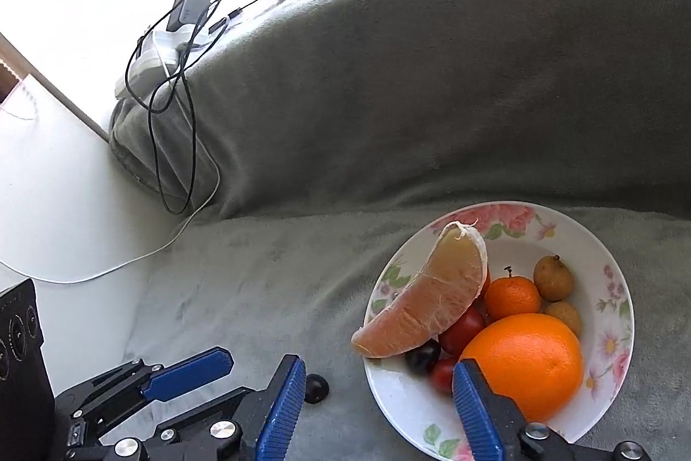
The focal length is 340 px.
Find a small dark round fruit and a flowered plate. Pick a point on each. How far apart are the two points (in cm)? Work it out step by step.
Small dark round fruit: at (421, 359), depth ~ 21.3 cm
Flowered plate: at (519, 232), depth ~ 22.6 cm
Difference across the image ~ 11.1 cm
Depth difference = 22.6 - 21.3 = 1.3 cm
Straight-line distance = sqrt(difference across the image**2 + depth difference**2) = sqrt(11.1**2 + 1.3**2) = 11.2 cm
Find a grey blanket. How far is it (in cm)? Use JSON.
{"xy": [559, 73], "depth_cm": 15.6}
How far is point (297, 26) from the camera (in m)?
0.178
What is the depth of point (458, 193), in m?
0.293
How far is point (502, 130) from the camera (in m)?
0.218
